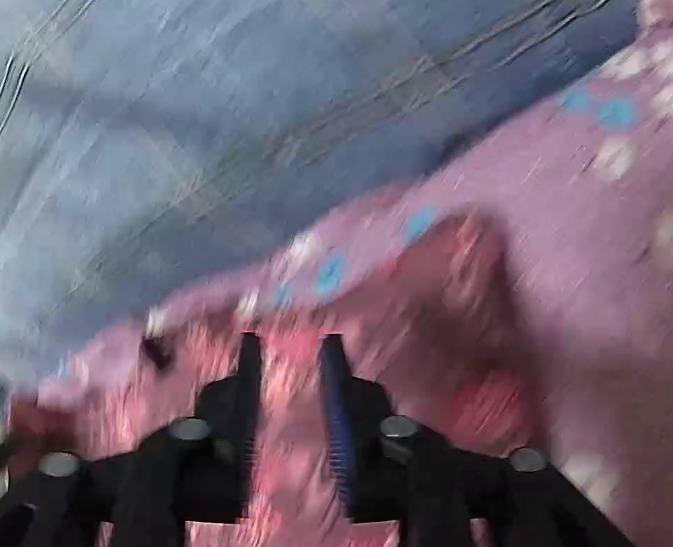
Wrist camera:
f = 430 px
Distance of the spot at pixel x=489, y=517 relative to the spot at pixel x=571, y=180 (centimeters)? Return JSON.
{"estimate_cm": 14.3}
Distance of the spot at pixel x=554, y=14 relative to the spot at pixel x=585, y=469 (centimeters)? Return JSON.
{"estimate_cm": 18.1}
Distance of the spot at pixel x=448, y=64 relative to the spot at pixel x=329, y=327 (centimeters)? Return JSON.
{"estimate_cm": 13.8}
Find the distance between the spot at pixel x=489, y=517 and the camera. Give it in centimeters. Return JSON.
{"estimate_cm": 7.1}
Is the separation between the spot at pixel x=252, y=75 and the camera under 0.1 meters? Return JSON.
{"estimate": false}
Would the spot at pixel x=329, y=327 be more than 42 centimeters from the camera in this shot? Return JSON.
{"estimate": false}
